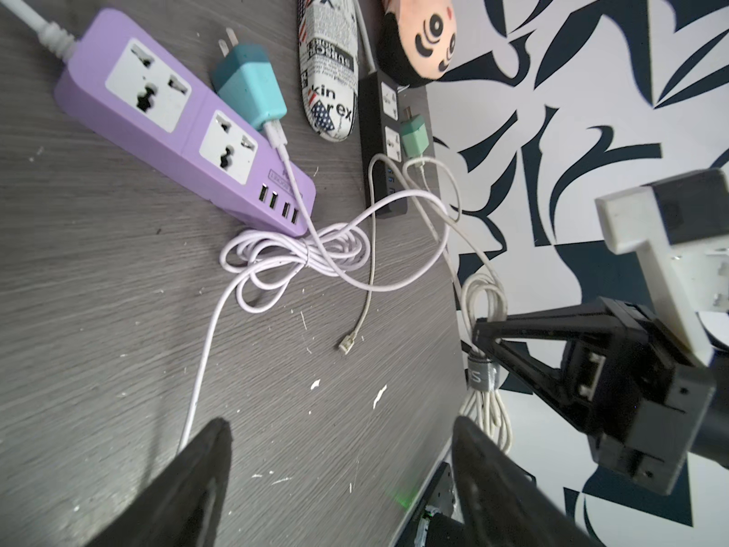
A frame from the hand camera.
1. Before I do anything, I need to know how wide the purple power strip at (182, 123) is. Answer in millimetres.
55
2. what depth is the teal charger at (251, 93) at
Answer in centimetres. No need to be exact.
20
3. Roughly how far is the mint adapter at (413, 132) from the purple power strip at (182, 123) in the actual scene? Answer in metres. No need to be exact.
0.33
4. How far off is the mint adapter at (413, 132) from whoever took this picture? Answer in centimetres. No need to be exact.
42
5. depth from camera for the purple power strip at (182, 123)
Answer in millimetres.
172
